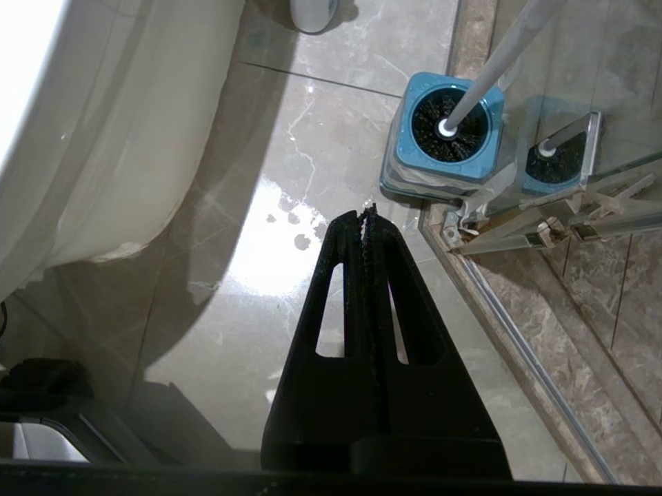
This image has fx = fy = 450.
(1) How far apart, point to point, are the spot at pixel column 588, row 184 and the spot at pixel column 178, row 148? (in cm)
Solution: approx 45.7 centimetres
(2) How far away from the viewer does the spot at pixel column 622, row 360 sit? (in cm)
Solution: Close to 58.3 centimetres.
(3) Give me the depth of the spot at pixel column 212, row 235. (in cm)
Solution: It's 61.3 centimetres away.
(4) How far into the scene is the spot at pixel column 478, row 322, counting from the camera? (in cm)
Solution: About 60.6 centimetres from the camera.
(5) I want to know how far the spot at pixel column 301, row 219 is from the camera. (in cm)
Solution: 61.6 centimetres, roughly.
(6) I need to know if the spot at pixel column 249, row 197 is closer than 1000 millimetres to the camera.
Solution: yes
